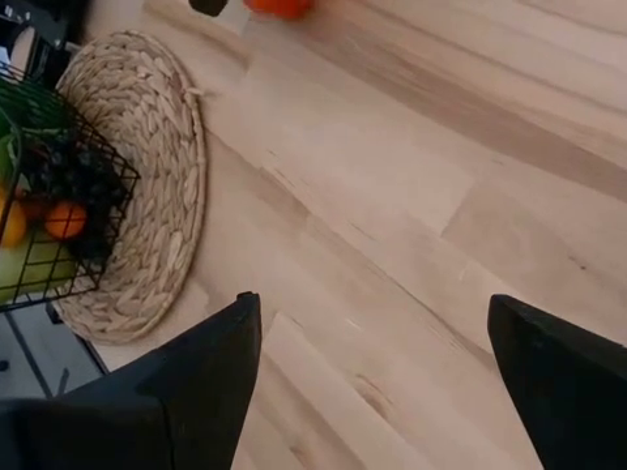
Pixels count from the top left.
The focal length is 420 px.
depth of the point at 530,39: 10.2in.
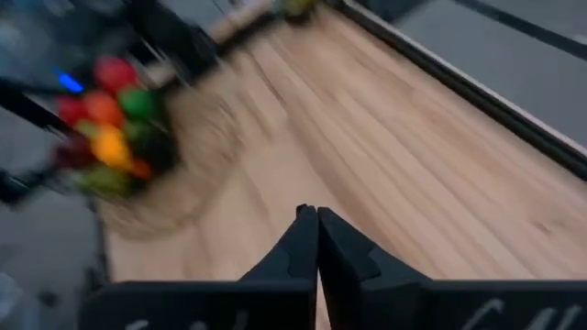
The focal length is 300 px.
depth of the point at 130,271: 22.4in.
